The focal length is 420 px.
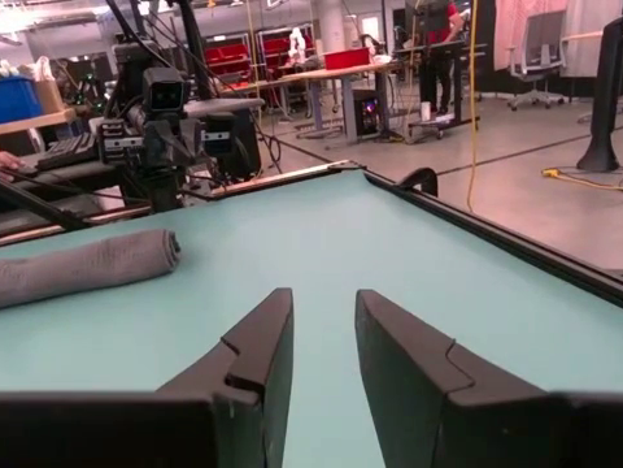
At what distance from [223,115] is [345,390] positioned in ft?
1.412

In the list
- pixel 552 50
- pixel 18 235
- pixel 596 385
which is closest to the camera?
pixel 596 385

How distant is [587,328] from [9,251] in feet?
2.592

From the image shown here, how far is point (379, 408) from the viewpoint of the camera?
0.087 metres

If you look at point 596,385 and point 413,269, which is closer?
point 596,385

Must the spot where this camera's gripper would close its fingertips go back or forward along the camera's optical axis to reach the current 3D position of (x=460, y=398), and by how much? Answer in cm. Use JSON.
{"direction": "back", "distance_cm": 5.1}

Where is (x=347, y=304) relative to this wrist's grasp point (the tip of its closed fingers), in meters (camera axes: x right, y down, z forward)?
(0.033, 0.052, 0.316)

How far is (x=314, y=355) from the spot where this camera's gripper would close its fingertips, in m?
0.265

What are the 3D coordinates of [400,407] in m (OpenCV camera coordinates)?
(0.016, 0.031, 0.076)

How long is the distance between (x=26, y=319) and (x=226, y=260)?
0.245 meters

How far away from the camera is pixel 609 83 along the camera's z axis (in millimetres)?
2580

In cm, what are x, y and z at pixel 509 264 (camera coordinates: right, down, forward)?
(21.1, 3.3, 46.7)

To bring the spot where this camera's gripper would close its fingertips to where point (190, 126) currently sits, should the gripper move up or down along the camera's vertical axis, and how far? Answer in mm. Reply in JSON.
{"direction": "up", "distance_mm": 170}

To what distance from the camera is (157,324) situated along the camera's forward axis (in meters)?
0.425

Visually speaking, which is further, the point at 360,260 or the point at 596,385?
the point at 360,260

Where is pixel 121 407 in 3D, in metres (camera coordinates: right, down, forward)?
(-0.016, 0.014, 0.033)

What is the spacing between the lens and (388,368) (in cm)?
8.1

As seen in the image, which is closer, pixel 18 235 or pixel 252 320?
pixel 252 320

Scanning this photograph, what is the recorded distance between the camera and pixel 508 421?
4.7 cm

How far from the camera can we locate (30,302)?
0.499 meters

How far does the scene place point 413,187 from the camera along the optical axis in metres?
0.707

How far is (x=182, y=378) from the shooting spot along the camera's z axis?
0.197ft

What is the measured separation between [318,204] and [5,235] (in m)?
0.568

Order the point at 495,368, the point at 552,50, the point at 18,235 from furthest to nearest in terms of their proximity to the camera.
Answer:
the point at 552,50 → the point at 18,235 → the point at 495,368

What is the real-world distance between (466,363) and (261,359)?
0.033m

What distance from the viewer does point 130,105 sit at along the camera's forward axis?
1.848 ft

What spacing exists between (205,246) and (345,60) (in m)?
3.216
